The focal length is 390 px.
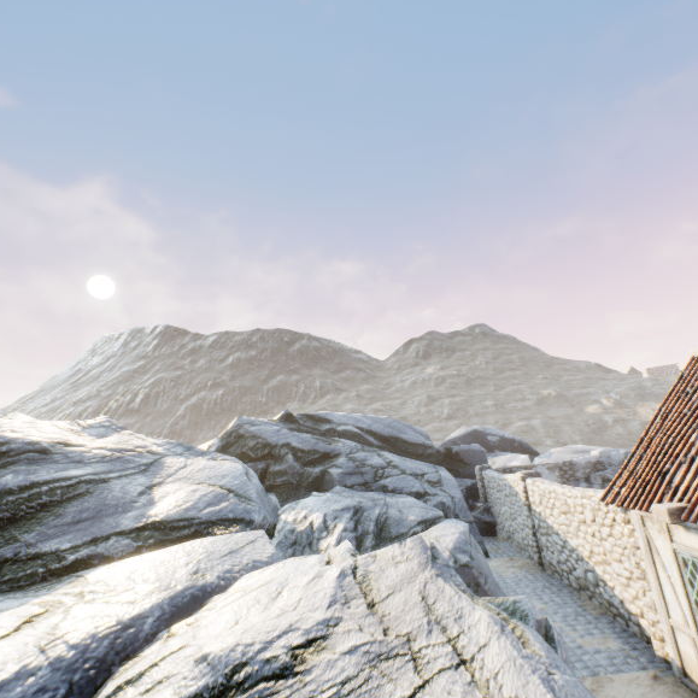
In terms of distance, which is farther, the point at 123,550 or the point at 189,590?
the point at 123,550

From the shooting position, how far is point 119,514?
8.68 metres

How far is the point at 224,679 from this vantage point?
3.11 metres

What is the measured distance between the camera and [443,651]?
2.99 m

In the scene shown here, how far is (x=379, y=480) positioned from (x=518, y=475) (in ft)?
18.5

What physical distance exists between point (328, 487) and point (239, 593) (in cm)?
1173

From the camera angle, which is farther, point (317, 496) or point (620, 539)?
point (317, 496)

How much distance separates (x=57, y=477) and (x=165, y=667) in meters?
7.65

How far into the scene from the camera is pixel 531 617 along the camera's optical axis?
14.0ft

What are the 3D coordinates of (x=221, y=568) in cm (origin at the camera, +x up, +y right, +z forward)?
(-354, -203, 605)

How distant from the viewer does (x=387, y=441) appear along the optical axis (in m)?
21.6

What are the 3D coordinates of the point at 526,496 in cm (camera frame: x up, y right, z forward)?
(-536, 637, 1354)

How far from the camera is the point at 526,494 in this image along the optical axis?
13541 mm

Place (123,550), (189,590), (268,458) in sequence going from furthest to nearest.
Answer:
(268,458) → (123,550) → (189,590)

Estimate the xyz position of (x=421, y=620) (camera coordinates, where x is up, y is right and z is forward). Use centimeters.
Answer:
(-247, 66, 338)

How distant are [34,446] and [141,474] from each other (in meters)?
2.64

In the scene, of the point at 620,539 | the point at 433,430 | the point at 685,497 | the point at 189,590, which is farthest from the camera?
the point at 433,430

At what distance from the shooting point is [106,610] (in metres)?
4.88

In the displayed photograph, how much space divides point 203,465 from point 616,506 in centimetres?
1104

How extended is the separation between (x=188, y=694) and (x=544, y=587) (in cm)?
1195

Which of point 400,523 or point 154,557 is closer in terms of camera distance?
point 154,557

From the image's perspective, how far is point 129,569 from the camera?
248 inches

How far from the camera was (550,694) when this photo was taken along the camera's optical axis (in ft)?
7.77
